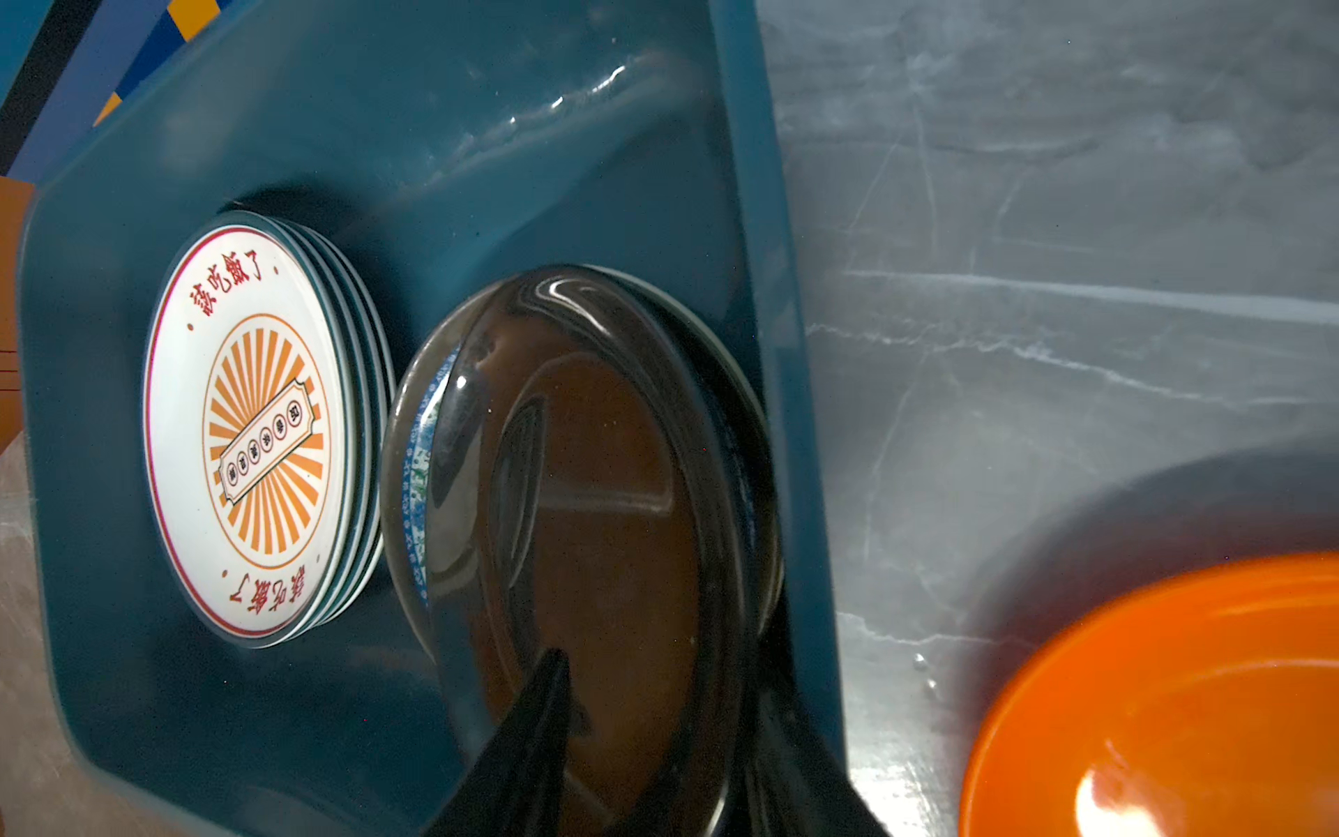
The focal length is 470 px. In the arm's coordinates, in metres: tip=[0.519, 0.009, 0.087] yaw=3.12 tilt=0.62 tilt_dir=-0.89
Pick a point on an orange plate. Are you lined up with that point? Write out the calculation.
Orange plate: pixel (1164, 725)
Where the gripper would land, going straight down: (736, 562)
Error right in the image ≈ 0.104 m
Error up in the image ≈ -0.021 m
Image right, in the arm's axes = (cos(yaw), sin(yaw)) = (cos(3.12), sin(3.12)) = (-1.000, 0.022)
Image up, in the arm's axes = (-sin(yaw), cos(yaw)) = (-0.022, -1.000)
Move = error right × image right + error up × image up = 0.104 × (-1.000, 0.022) + (-0.021) × (-0.022, -1.000) = (-0.104, 0.023) m
Goal = tip + move = (0.519, 0.009) + (-0.104, 0.023) = (0.415, 0.032) m
Distance to move = √((-0.104)² + 0.023²) = 0.107 m
Lined up (within 0.02 m)? 0.107 ≥ 0.02, so no
